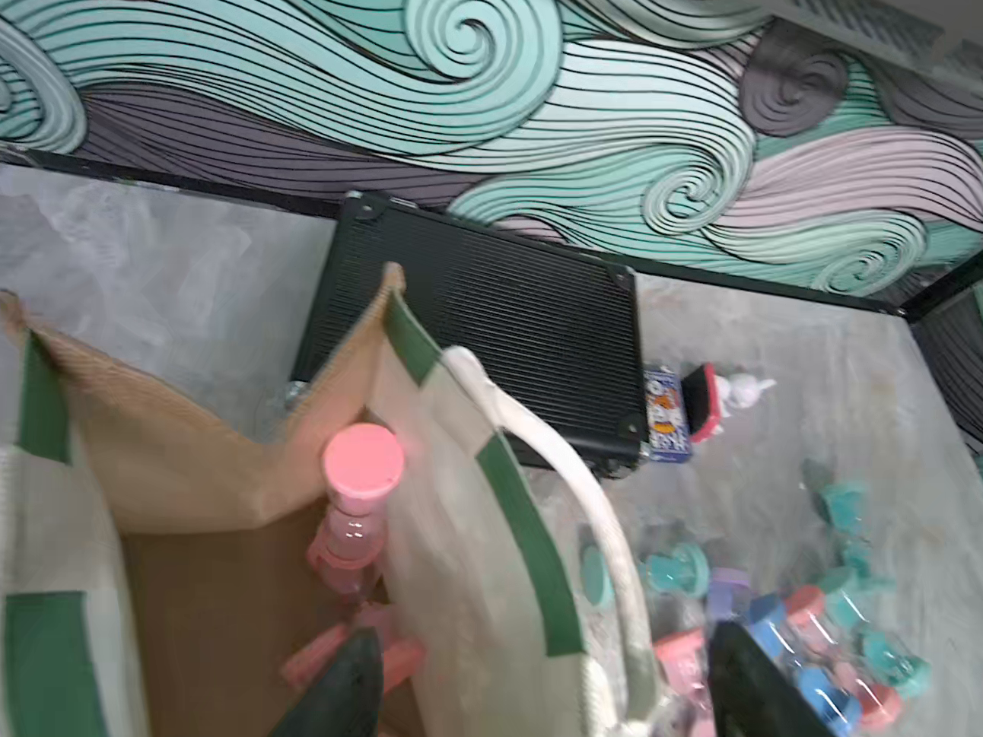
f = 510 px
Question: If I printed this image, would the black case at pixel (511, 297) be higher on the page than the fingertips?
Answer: Yes.

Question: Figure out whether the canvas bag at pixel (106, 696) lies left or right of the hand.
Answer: For the canvas bag, it's left.

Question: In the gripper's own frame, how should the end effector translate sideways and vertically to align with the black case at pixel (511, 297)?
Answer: To line the gripper up with the black case at pixel (511, 297) in its own frame, it should move 3.1 cm left and 8.5 cm down.

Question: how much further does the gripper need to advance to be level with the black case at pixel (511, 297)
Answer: The black case at pixel (511, 297) is 38.0 cm ahead.

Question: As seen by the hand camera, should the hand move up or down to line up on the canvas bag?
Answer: The answer is down.

